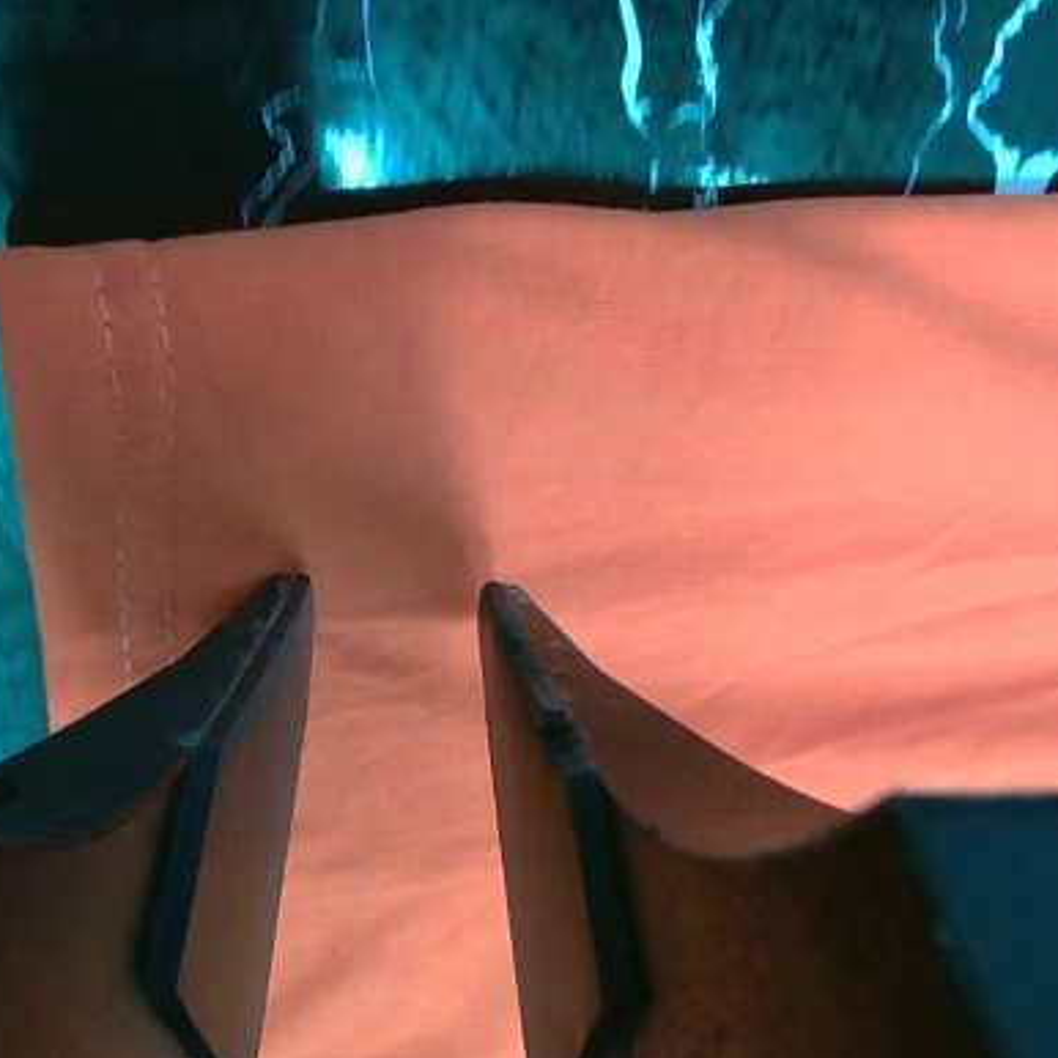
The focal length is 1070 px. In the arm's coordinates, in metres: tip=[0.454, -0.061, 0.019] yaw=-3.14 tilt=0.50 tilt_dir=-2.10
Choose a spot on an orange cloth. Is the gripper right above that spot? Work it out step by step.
Orange cloth: pixel (894, 486)
Going straight down, the gripper lands at: (383, 597)
Gap right in the picture ≈ 0.079 m
Gap up in the picture ≈ 0.011 m
Picture right, in the arm's axes = (cos(yaw), sin(yaw)) = (cos(-3.14), sin(-3.14)) = (-1.000, -0.002)
Picture up, in the arm's axes = (-sin(yaw), cos(yaw)) = (0.002, -1.000)
Move = gap right × picture right + gap up × picture up = 0.079 × (-1.000, -0.002) + 0.011 × (0.002, -1.000) = (-0.079, -0.011) m
Goal = tip + move = (0.454, -0.061) + (-0.079, -0.011) = (0.375, -0.072) m
Distance to move = √((-0.079)² + (-0.011)²) = 0.080 m
Lined up (within 0.02 m)? 0.080 ≥ 0.02, so no
